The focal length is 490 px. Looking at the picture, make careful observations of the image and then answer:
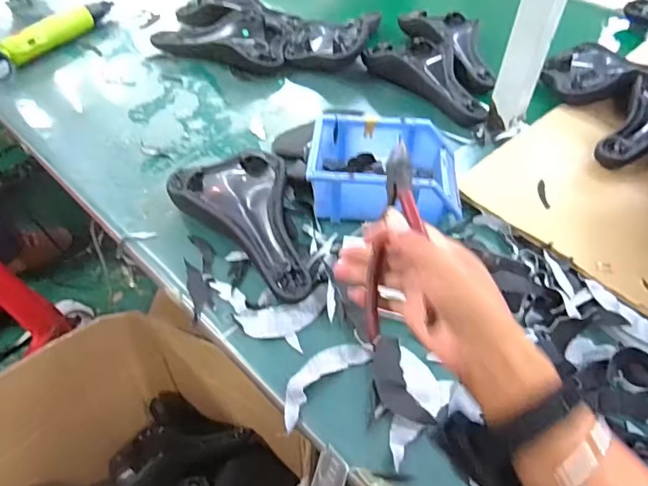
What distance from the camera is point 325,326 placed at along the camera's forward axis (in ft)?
1.653

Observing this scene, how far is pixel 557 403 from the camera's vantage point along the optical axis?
278 millimetres

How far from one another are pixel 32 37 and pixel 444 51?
69.6cm

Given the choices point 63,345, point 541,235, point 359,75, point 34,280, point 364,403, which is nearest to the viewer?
point 364,403

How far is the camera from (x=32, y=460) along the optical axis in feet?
2.597

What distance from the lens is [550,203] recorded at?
1.969 feet

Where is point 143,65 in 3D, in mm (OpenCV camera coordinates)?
(-311, -307, 846)

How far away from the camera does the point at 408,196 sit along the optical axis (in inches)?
14.95

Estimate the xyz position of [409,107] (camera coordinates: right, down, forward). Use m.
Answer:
(0.134, -0.212, 0.766)

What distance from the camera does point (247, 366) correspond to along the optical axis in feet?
1.608

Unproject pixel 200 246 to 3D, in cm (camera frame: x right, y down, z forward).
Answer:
(-14.5, 0.4, 57.4)

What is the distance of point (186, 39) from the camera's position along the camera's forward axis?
0.862m

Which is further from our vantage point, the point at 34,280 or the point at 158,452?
the point at 34,280

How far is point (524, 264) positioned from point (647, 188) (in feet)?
0.765

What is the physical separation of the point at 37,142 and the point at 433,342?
2.085ft

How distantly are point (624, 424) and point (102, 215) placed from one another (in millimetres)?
607

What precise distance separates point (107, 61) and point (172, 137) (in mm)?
264

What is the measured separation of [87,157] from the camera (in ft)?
2.219

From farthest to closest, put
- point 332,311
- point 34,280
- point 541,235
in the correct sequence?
point 34,280
point 541,235
point 332,311

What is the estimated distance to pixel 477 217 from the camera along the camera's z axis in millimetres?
600

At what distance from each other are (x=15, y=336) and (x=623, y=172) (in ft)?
4.797

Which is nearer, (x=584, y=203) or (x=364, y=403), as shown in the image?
(x=364, y=403)

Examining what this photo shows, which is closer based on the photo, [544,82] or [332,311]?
[332,311]
